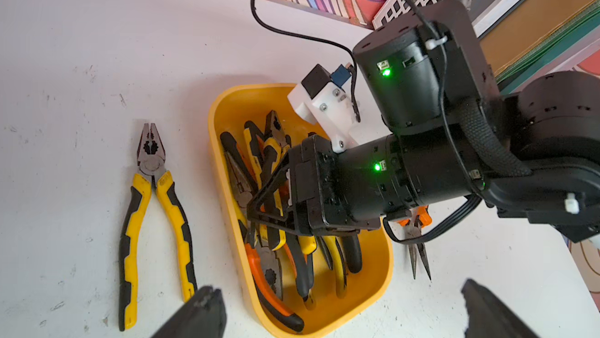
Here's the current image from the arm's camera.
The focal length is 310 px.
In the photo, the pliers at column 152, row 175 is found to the left of the gripper.
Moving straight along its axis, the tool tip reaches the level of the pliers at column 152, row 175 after 0.186 metres.
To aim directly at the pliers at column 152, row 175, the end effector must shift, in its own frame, down.
